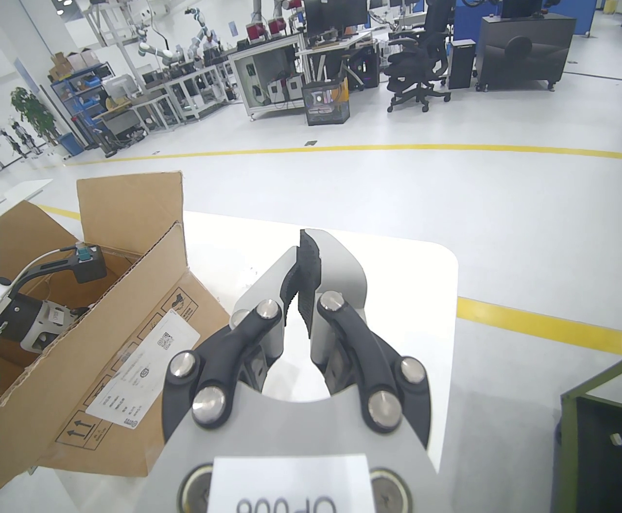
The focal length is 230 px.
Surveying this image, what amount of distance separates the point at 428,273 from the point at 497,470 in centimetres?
60.6

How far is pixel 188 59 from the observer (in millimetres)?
3835

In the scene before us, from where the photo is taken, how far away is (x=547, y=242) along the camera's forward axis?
82.7 cm

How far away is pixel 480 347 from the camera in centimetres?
69.1

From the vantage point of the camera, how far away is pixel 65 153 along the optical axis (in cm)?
430.1

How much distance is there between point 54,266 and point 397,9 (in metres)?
3.951

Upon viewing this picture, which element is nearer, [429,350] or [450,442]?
[429,350]

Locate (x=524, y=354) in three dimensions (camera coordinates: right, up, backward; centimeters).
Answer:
(67.6, -31.4, -63.8)

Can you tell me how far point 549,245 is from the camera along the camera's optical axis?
32.10 inches

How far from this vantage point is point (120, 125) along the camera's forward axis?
157.21 inches

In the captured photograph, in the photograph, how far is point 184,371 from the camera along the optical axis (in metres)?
0.065

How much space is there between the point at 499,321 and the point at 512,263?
0.867 feet

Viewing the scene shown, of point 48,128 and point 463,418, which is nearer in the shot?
point 463,418

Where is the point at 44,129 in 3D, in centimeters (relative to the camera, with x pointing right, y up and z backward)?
(-475.4, 225.1, -399.9)

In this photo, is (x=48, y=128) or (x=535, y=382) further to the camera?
(x=48, y=128)

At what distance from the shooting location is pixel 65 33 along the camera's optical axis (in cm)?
374.7

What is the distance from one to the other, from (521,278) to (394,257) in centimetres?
73.5

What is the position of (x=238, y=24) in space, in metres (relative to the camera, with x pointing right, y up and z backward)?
(-1.079, 4.038, -3.930)

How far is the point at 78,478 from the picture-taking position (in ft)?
0.930

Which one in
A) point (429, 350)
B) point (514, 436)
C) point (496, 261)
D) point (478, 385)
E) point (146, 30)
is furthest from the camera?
point (146, 30)

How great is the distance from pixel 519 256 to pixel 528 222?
209 mm

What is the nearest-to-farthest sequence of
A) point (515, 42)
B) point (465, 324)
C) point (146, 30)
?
point (465, 324)
point (515, 42)
point (146, 30)

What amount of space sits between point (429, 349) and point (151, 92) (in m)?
5.222
